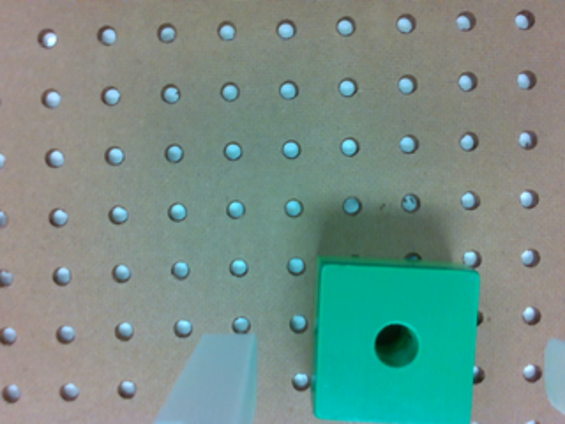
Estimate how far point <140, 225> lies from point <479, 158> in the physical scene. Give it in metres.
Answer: About 0.149 m
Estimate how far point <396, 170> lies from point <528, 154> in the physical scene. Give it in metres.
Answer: About 0.057 m
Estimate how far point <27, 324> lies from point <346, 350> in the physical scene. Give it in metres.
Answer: About 0.138 m
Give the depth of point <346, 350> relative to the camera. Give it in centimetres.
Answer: About 20.6 cm
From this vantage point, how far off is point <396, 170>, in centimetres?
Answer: About 23.3 cm
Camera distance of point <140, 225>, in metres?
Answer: About 0.234 m
